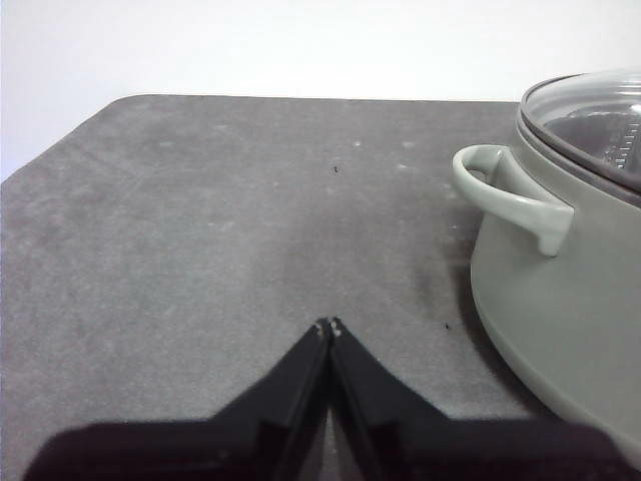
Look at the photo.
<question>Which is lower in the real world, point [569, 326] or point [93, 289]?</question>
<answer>Point [93, 289].</answer>
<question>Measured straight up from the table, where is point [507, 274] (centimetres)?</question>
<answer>7.0 cm.</answer>
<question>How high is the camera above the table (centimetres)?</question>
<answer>21.1 cm.</answer>
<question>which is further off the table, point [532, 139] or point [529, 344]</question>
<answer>Point [532, 139].</answer>
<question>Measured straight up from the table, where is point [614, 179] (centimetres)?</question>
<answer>13.7 cm.</answer>
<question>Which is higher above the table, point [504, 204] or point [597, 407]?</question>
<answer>Point [504, 204].</answer>
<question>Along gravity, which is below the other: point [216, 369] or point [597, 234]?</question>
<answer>Point [216, 369].</answer>
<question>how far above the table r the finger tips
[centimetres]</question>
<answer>11.6 cm.</answer>
